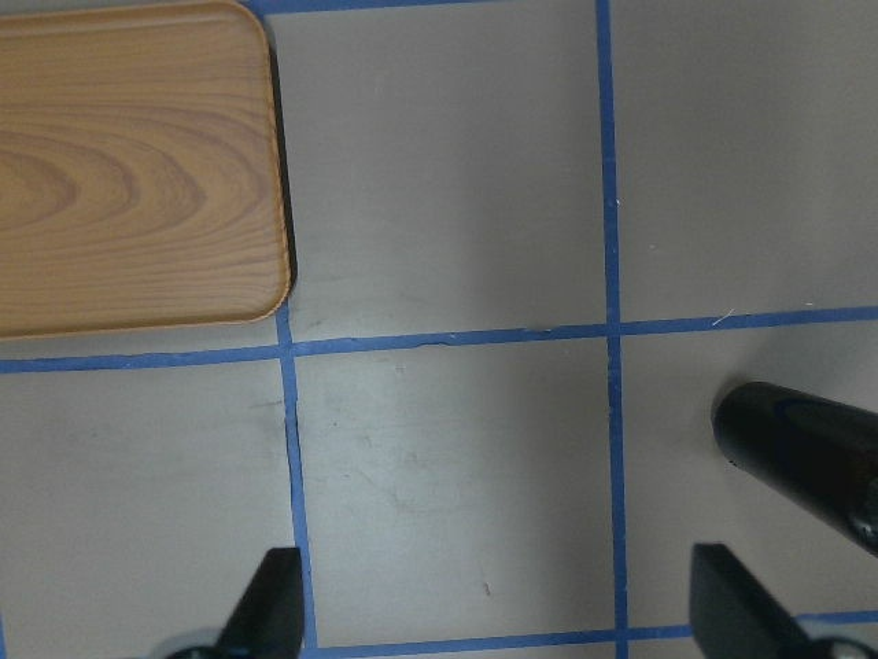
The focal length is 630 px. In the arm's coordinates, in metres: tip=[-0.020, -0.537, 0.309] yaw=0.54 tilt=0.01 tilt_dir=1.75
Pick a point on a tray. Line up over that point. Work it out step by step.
Tray: pixel (141, 198)
Where the gripper would land: (458, 368)
Offset right in the picture ≈ -0.226 m
Offset up in the picture ≈ 0.125 m
Picture right, in the arm's axes = (cos(yaw), sin(yaw)) = (cos(0.54), sin(0.54)) = (0.858, 0.514)
Picture up, in the arm's axes = (-sin(yaw), cos(yaw)) = (-0.514, 0.858)
Move = offset right * picture right + offset up * picture up = -0.226 * (0.858, 0.514) + 0.125 * (-0.514, 0.858) = (-0.258, -0.009) m
Target = tip + move = (-0.020, -0.537) + (-0.258, -0.009) = (-0.278, -0.546) m
Length of the move = sqrt((-0.258)^2 + (-0.009)^2) = 0.258 m
Lined up before the move (within 0.02 m)? 0.258 >= 0.02, so no
